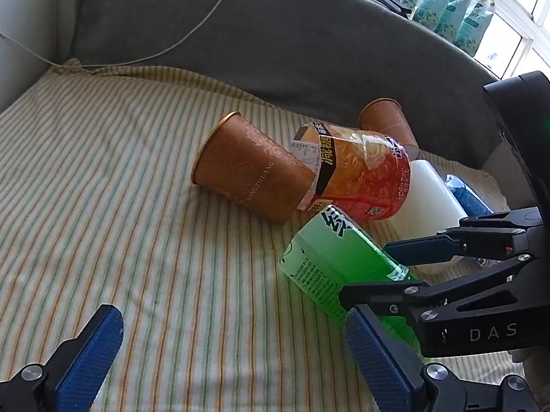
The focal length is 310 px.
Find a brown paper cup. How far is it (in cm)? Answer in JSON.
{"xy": [238, 161], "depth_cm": 22.7}
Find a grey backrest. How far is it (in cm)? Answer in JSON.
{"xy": [311, 47], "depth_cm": 39.0}
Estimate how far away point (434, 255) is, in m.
0.178
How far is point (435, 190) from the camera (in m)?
0.244
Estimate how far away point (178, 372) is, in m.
0.162
